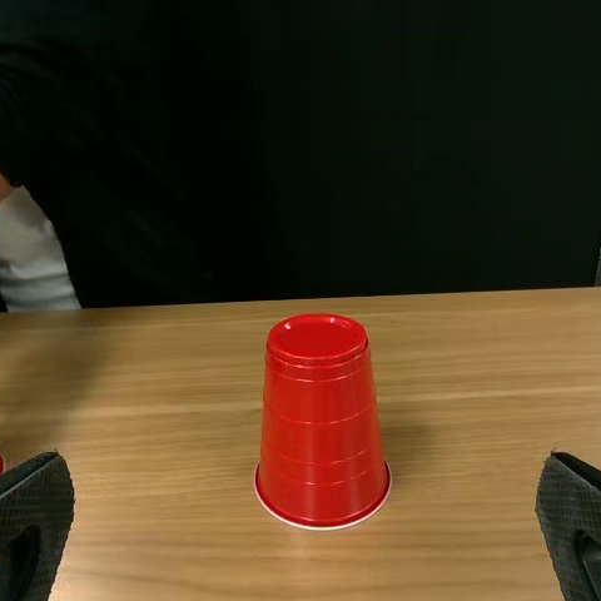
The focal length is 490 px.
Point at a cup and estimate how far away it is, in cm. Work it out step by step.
Pixel: (323, 478)
Edges: (323, 314), (323, 529)
Apparent size = 529 − 314 = 215 px
Real size ≈ 13.6 cm
Distance = focal length × real size ÷ apparent size = 490 × 13.6 ÷ 215 = 31.0 cm
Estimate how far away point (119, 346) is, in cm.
54.6
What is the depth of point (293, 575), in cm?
27.8
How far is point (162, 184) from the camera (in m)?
0.636
